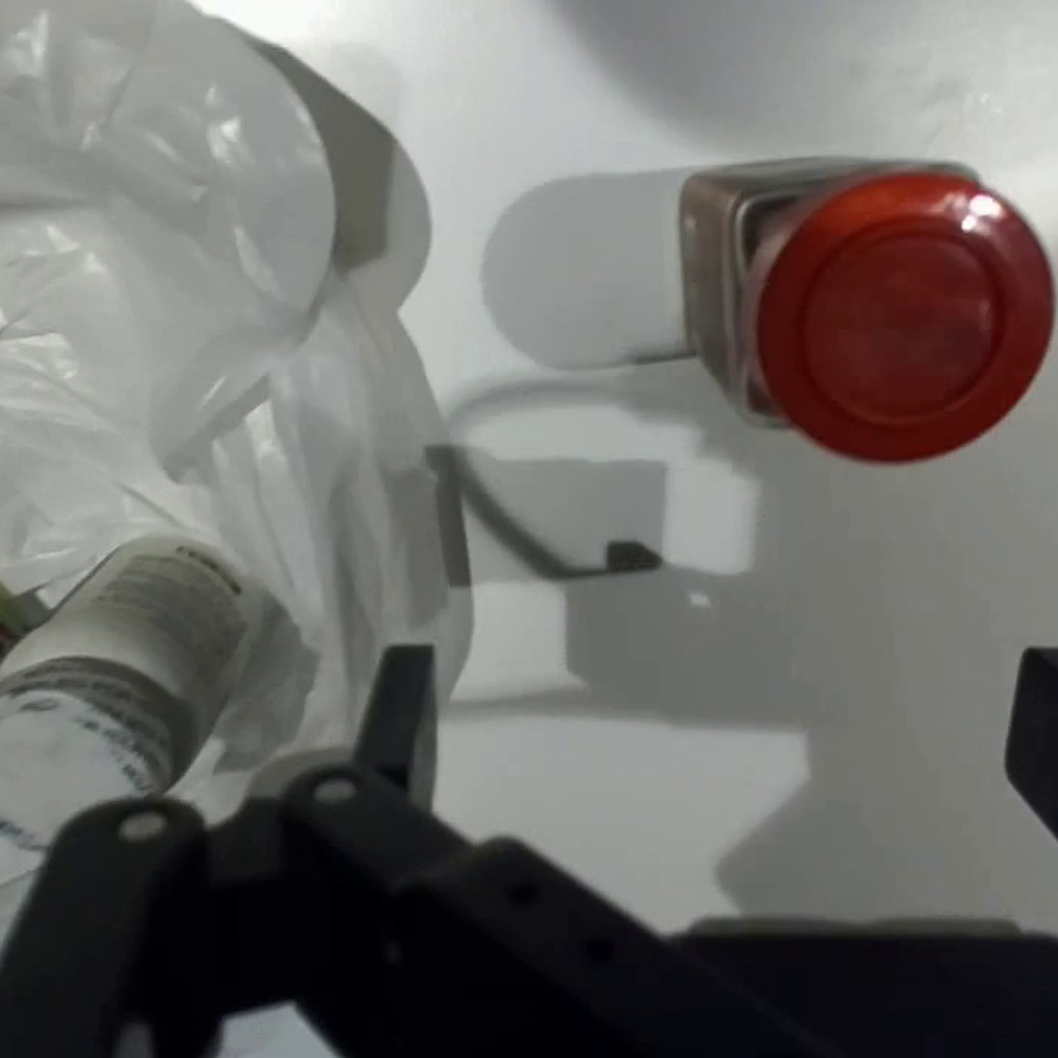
The breadth of the red cap at pixel column 908, row 288 is about 4.3 centimetres.
